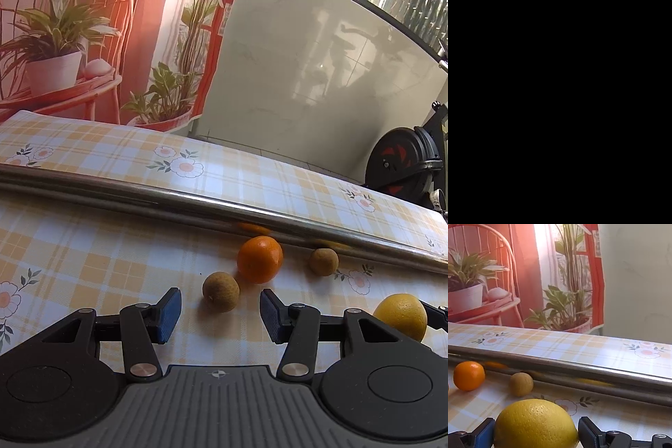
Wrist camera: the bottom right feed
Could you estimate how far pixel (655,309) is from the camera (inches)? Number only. 45.6
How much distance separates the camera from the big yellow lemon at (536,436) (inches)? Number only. 4.0
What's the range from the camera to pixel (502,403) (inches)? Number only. 8.5
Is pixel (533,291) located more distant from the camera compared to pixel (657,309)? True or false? false
